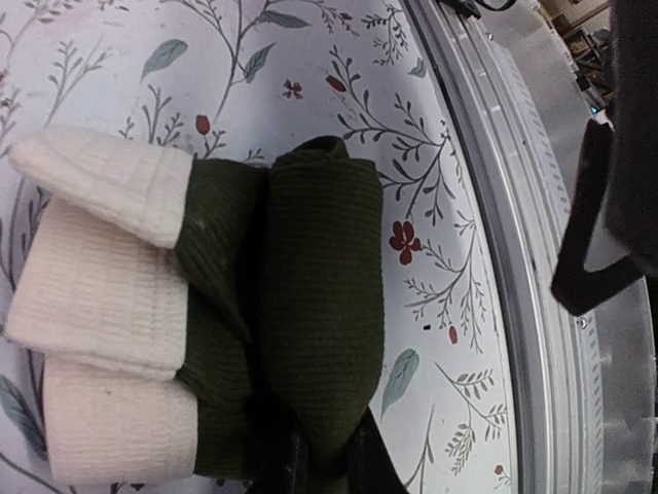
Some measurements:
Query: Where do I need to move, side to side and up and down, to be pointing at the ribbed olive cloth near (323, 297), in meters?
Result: 0.001 to the left, 0.041 up
